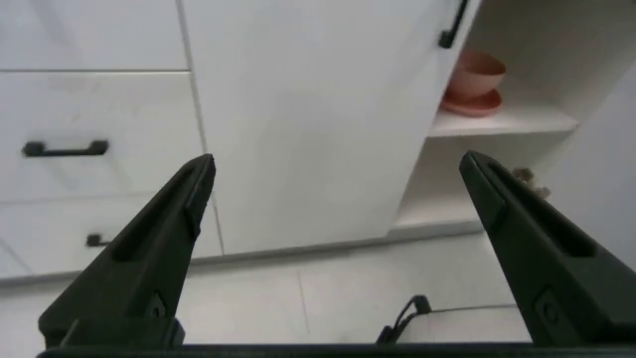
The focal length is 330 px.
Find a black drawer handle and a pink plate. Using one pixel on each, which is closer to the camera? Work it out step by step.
Black drawer handle: at (34, 149), depth ~ 44.5 cm
Pink plate: at (482, 105), depth ~ 68.3 cm
Compare the depths: 44.5 < 68.3
Answer: black drawer handle
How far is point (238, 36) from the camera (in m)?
0.41
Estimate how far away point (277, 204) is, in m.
0.63
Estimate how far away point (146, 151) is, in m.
0.50
